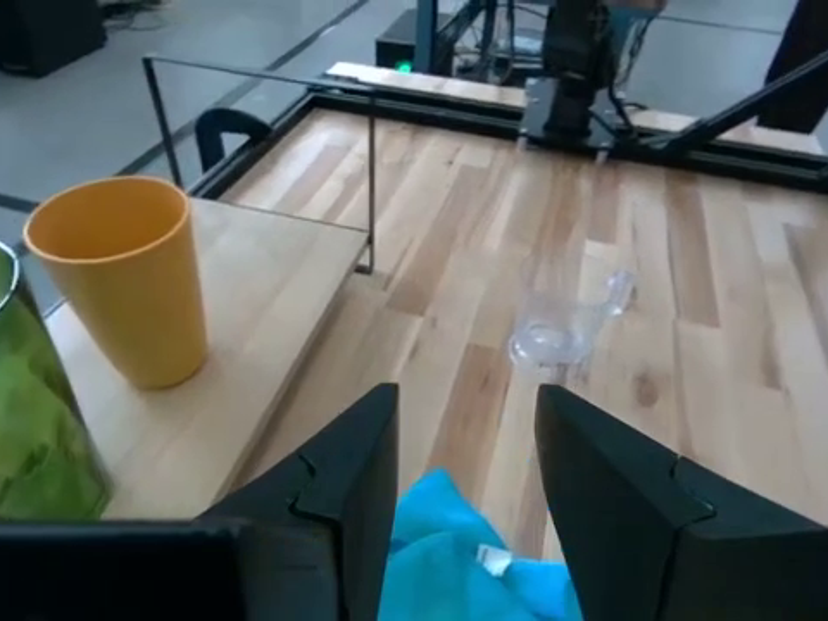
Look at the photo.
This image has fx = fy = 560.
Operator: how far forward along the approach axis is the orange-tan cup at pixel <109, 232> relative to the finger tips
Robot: 24.8 cm more.
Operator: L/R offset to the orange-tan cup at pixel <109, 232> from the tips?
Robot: 21.0 cm left, approximately.
